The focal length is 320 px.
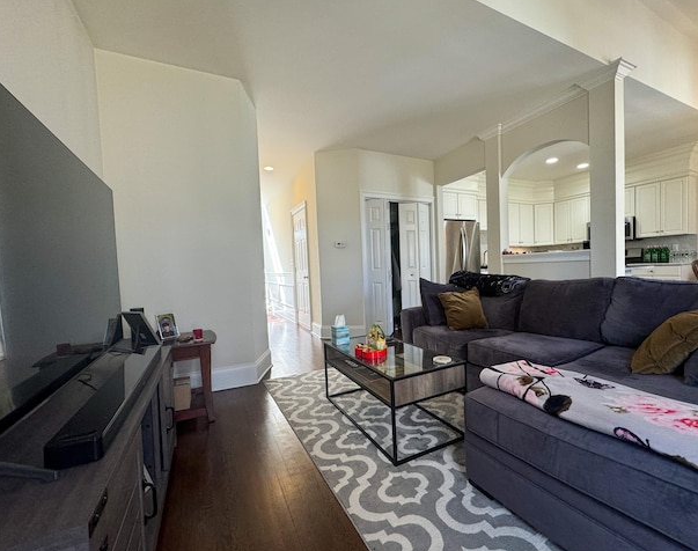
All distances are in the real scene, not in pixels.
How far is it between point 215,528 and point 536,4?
3675 millimetres

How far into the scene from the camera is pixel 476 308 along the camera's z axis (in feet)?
8.95

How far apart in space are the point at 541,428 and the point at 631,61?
3.59m

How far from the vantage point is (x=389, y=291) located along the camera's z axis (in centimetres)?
473

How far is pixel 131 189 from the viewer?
245 centimetres

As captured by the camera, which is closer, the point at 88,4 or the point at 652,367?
the point at 652,367

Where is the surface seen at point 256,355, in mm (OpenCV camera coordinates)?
(-861, 749, 2911)

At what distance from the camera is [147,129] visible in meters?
2.49

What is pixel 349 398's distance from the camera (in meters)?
2.44

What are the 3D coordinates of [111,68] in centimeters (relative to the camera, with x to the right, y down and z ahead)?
(-178, -155, 240)

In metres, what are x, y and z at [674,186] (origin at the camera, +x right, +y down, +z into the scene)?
(4.62, -1.25, 4.56)

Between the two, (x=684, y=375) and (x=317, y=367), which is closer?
(x=684, y=375)

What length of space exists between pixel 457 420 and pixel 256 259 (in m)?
2.15

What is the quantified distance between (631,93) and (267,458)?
4510 mm

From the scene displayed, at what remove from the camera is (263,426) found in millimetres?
2106

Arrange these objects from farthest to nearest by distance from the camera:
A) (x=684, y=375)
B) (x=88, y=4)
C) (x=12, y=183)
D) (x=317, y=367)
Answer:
(x=317, y=367) > (x=88, y=4) > (x=684, y=375) > (x=12, y=183)

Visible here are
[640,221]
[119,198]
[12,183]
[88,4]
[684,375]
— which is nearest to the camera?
[12,183]

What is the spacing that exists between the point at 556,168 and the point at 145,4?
19.5ft

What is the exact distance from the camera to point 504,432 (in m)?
1.24

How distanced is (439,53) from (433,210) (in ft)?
9.21

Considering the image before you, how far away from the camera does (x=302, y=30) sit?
2230 mm

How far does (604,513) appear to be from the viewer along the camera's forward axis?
955 millimetres

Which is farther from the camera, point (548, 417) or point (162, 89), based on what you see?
point (162, 89)
